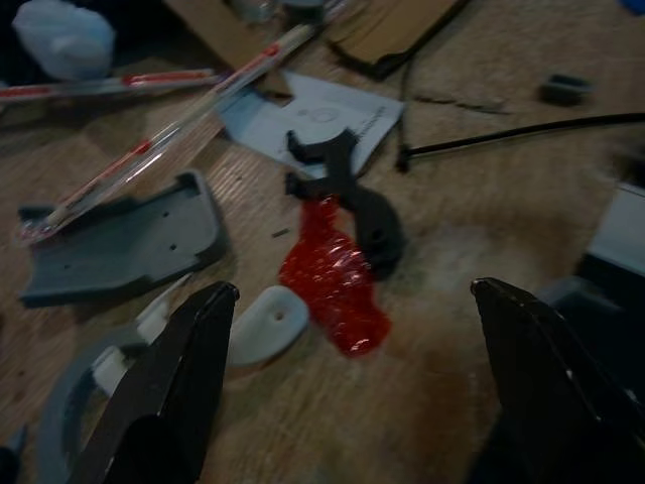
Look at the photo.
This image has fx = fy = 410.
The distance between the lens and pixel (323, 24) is 25.0 centimetres.
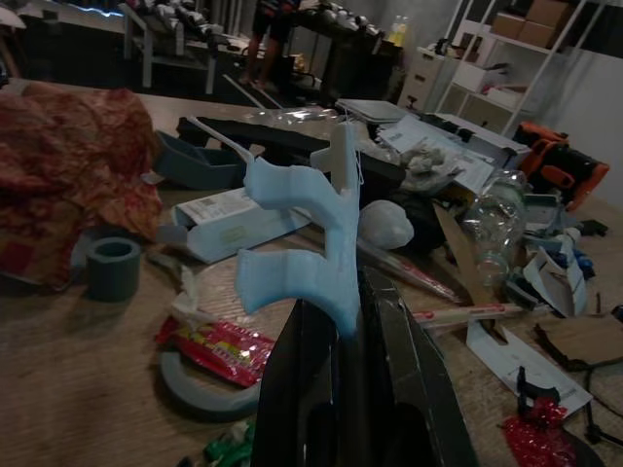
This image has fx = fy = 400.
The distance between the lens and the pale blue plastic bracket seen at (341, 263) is 8.2 centimetres.
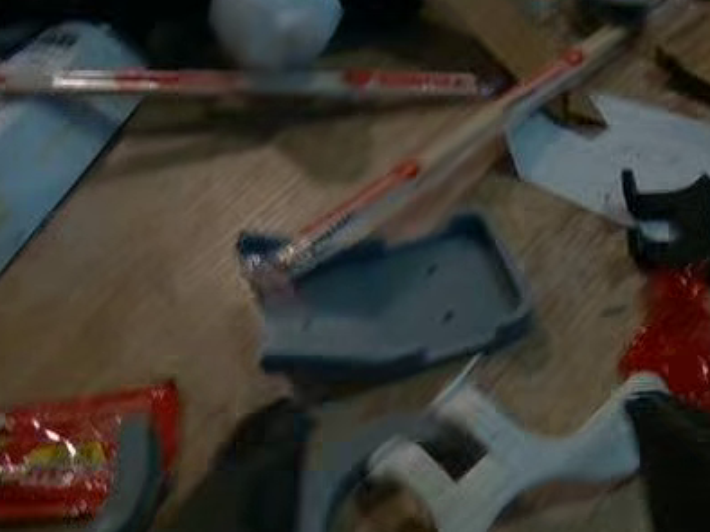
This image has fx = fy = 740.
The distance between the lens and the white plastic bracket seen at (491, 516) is 17.9 centimetres.
